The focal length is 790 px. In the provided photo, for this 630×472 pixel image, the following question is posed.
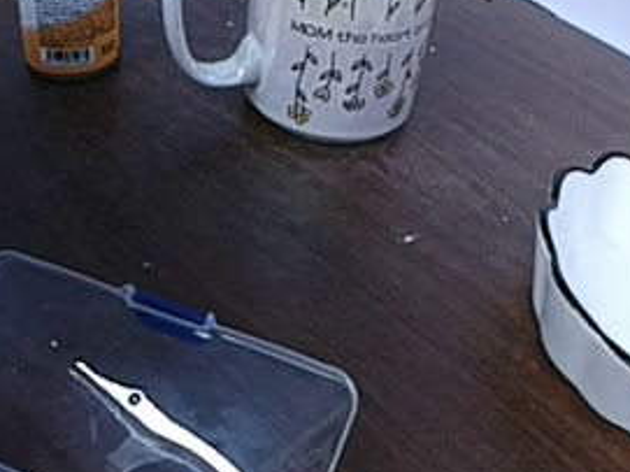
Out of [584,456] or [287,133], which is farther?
[287,133]

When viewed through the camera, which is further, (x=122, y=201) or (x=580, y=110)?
(x=580, y=110)

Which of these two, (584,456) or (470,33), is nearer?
(584,456)

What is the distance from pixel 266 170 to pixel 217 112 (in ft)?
0.167

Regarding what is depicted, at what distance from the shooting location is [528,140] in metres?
0.418

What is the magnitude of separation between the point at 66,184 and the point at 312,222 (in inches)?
4.37

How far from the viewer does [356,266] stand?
327 millimetres

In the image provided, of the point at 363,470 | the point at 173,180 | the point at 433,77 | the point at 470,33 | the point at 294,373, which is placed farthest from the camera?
the point at 470,33

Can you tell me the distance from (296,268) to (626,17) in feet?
1.189

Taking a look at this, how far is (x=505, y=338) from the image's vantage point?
0.309m

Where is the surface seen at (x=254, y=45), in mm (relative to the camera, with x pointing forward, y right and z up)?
(368, -27, 91)

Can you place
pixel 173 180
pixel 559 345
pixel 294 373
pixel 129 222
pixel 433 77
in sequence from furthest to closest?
pixel 433 77, pixel 173 180, pixel 129 222, pixel 559 345, pixel 294 373

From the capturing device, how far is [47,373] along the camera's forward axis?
0.265 metres

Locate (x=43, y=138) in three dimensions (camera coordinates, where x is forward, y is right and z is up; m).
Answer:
(0.365, -0.130, 0.049)

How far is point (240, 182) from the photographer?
0.356 m

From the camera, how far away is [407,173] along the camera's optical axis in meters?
0.380

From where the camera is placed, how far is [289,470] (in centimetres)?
23.8

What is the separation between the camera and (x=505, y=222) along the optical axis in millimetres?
362

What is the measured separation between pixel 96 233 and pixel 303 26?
0.418ft

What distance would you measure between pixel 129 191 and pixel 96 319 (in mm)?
100

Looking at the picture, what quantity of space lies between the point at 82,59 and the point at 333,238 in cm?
16.9

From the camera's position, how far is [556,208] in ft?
1.010

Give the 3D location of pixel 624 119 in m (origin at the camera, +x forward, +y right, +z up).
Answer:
(0.455, 0.188, 0.074)
